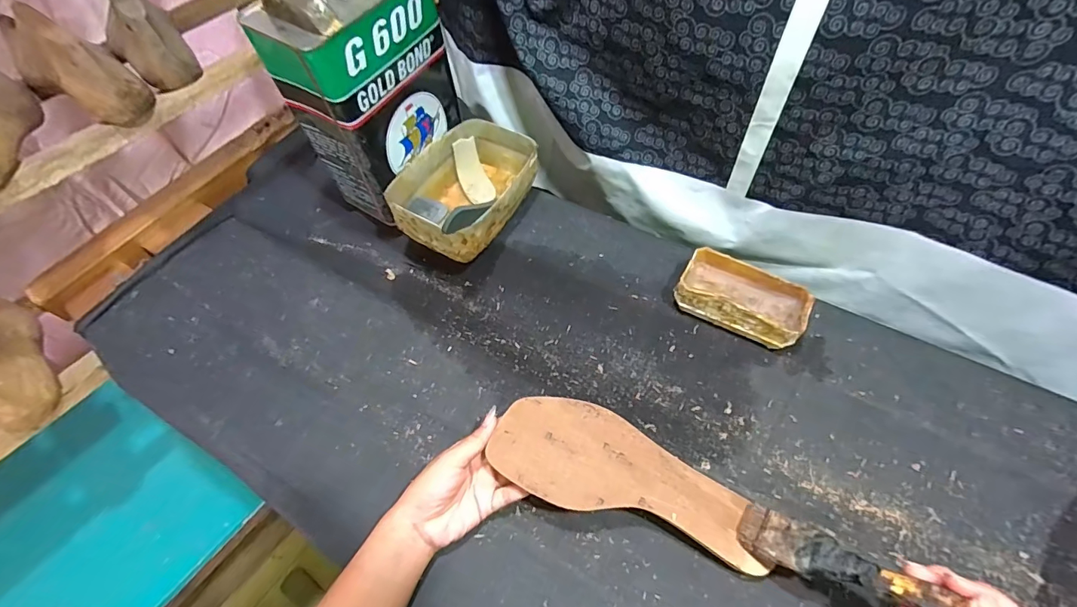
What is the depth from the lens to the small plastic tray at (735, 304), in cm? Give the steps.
Opposite edges: (681, 273), (806, 327)
Physical size across the line of sight ≈ 14.4 cm
Size in the image = √((806 − 681)² + (327 − 273)²) = 136 px
Focal length ≈ 460 px
Depth = focal length × physical size ÷ size in the image = 460 × 14.4 ÷ 136 = 48.7 cm
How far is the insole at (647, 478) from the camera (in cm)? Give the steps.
Opposite edges: (494, 469), (771, 568)
Physical size across the line of sight ≈ 24.1 cm
Size in the image = √((771 − 494)² + (568 − 469)²) = 294 px
Depth = focal length × physical size ÷ size in the image = 460 × 24.1 ÷ 294 = 37.7 cm
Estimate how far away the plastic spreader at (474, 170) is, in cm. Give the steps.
Opposite edges: (458, 139), (484, 203)
Physical size across the line of sight ≈ 9.0 cm
Size in the image = √((484 − 458)² + (203 − 139)²) = 69 px
Depth = focal length × physical size ÷ size in the image = 460 × 9.0 ÷ 69 = 60.0 cm
